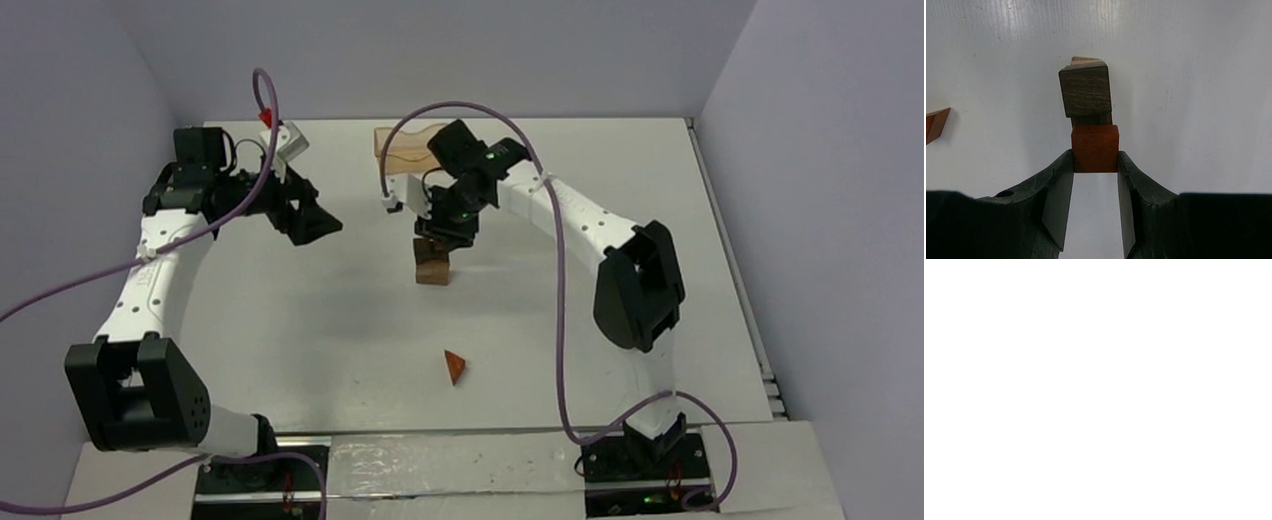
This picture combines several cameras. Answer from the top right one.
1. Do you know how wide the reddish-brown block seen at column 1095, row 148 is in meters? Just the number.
0.029
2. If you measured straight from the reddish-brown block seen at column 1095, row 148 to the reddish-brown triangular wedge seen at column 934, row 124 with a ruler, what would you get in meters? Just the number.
0.197
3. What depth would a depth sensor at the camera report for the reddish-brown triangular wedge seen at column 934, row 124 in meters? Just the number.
0.225
